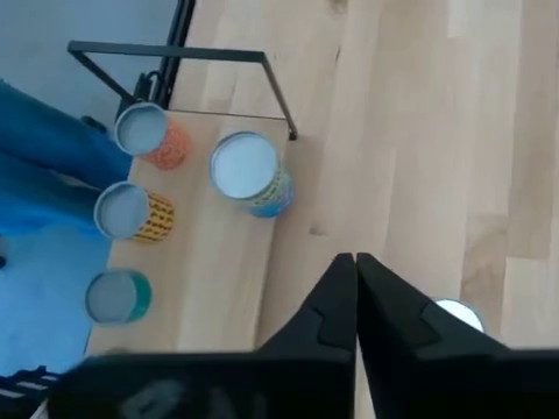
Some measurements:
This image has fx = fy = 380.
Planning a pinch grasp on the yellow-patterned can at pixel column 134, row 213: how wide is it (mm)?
about 59mm
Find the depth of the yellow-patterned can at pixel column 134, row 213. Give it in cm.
about 40.6cm
